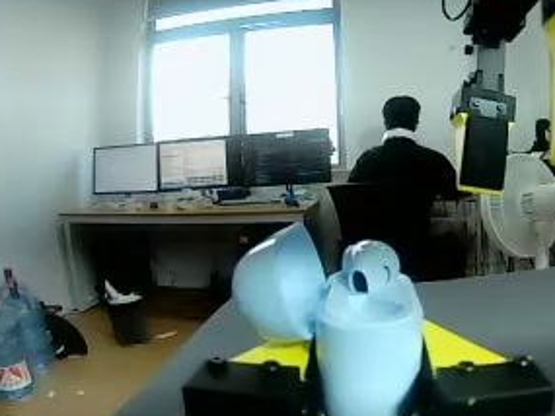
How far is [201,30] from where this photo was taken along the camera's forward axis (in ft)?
10.050

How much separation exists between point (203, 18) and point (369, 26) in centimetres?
134.5

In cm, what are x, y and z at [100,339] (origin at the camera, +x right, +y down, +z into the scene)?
(-108.9, 78.5, 221.3)

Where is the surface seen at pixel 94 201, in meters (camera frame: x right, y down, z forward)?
(-1.400, -0.024, 2.897)

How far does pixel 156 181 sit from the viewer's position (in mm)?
2700

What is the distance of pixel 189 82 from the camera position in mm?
3126

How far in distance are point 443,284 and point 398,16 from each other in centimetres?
261.0

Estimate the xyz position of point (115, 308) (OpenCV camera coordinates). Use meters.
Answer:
(-0.907, 0.553, 2.097)

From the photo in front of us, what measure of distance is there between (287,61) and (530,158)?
7.273 ft

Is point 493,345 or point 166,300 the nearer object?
point 493,345

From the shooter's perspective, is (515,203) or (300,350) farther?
(515,203)

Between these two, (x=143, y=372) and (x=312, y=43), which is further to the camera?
(x=312, y=43)

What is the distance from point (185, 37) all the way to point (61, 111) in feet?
3.892

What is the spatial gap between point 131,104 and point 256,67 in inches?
41.15

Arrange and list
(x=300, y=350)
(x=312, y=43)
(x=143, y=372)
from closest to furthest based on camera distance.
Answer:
(x=300, y=350)
(x=143, y=372)
(x=312, y=43)

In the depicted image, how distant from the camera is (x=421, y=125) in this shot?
8.790 feet

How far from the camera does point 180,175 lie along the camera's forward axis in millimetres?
2691

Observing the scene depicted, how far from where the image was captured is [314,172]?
8.457ft

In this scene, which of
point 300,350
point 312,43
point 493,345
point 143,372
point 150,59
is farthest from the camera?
point 150,59

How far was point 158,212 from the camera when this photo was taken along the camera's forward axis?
2322mm

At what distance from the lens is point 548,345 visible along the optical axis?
0.353m

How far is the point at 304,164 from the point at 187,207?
0.782 metres

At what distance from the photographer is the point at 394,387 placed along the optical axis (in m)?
0.087
